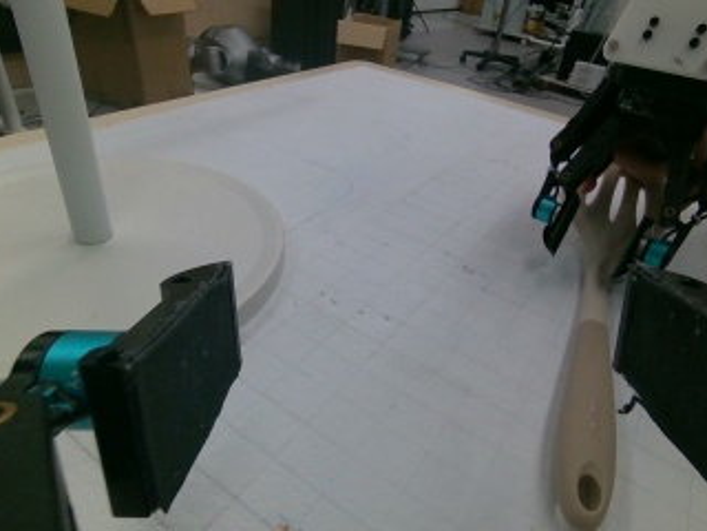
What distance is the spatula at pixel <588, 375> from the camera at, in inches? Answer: around 8.5 in
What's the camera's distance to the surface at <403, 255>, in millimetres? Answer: around 306 mm
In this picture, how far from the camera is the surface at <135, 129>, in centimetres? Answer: around 43.0 cm
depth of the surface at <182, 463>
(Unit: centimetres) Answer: around 7.8 cm
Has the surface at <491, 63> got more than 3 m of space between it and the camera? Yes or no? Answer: yes
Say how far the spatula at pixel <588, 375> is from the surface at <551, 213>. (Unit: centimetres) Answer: around 11.5 cm
